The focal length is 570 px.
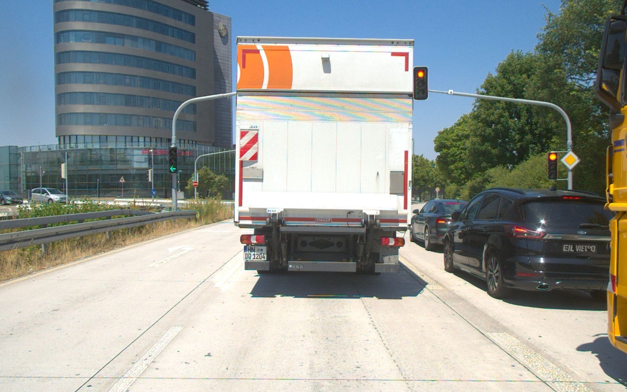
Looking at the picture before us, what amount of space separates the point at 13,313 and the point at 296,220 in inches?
148

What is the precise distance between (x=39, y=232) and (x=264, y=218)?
6271mm

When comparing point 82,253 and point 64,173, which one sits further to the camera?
point 64,173

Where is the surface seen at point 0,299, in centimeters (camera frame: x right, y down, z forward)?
(-442, 139, 807)

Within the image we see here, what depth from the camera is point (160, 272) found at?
10.9m

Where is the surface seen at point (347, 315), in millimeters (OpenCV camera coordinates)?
(449, 1492, 7513)

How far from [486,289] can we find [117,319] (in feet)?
18.8

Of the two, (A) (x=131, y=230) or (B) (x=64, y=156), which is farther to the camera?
(B) (x=64, y=156)

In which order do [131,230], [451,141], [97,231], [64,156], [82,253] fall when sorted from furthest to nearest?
[451,141] > [64,156] > [131,230] > [97,231] > [82,253]

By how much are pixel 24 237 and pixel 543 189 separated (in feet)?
31.4

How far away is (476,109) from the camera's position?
51.8 metres

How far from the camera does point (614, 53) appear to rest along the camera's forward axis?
468cm

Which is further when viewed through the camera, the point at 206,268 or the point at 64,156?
the point at 64,156

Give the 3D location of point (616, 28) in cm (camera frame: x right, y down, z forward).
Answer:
(243, -128, 459)

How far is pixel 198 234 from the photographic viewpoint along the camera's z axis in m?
20.3

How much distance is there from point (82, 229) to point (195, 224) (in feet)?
35.2

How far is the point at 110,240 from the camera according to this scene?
54.3 feet

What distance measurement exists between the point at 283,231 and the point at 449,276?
3.29 metres

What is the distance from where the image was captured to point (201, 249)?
1508 cm

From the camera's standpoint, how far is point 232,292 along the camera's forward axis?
8.85 meters

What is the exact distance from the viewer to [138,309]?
7450mm

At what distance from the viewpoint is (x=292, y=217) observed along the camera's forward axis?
801 cm

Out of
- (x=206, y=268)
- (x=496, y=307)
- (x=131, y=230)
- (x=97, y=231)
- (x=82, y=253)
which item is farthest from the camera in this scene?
(x=131, y=230)
